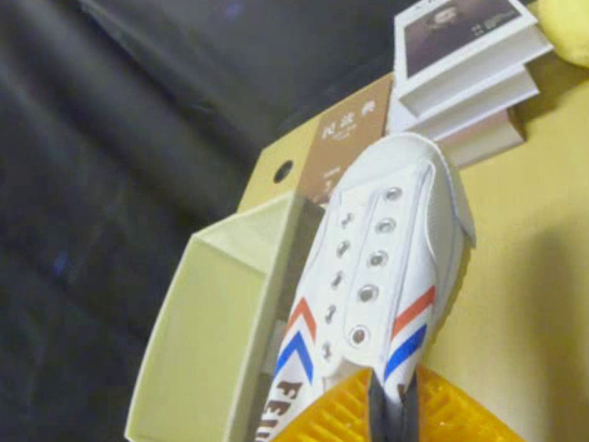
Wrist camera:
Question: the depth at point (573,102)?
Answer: 33.9 centimeters.

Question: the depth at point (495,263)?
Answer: 32.9 centimeters.

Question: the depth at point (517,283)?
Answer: 30.3 centimeters.

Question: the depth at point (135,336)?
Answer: 88.0 centimeters.

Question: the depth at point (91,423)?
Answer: 74.1 centimeters.

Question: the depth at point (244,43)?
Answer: 86.7 centimeters.

